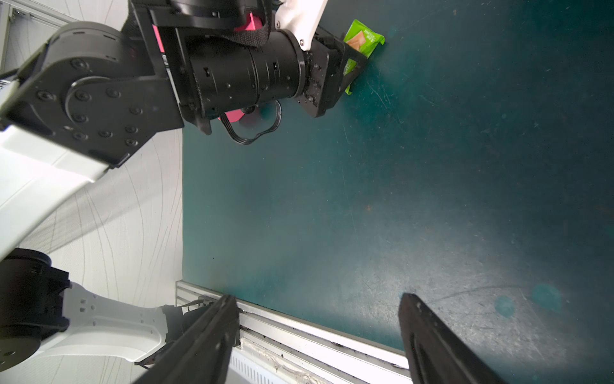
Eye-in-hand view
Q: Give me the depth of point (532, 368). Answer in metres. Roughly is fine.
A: about 0.17 metres
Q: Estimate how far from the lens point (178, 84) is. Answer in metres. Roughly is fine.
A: about 0.16 metres
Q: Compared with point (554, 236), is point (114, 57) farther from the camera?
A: no
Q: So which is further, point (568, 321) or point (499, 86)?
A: point (499, 86)
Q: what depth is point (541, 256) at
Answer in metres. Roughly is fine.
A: about 0.17 metres
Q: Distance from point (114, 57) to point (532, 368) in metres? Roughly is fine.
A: about 0.37 metres
